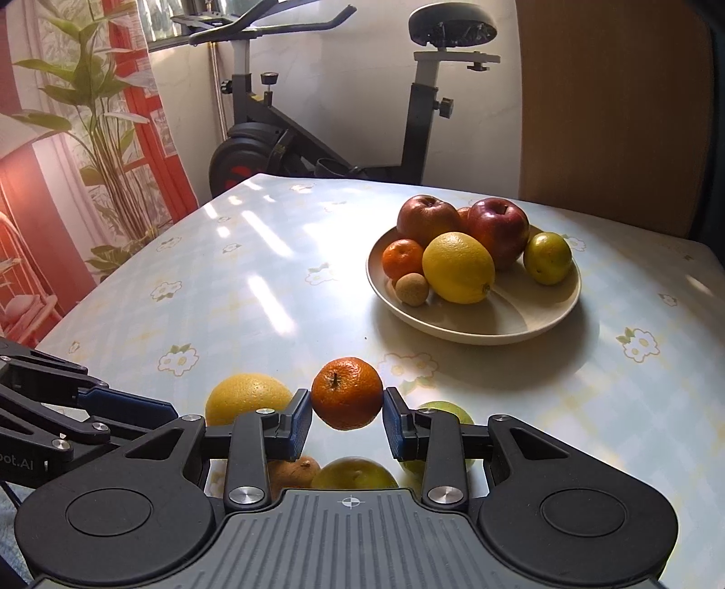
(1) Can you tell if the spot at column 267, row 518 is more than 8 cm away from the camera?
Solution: no
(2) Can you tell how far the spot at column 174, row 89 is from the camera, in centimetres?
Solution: roughly 94.3 cm
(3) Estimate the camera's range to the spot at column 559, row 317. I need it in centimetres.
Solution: roughly 20.9 cm
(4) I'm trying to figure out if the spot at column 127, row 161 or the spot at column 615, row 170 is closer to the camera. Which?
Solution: the spot at column 615, row 170
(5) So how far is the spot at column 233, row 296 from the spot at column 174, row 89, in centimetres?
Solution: roughly 117.6 cm
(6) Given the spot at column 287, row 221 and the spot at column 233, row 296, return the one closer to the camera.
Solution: the spot at column 233, row 296
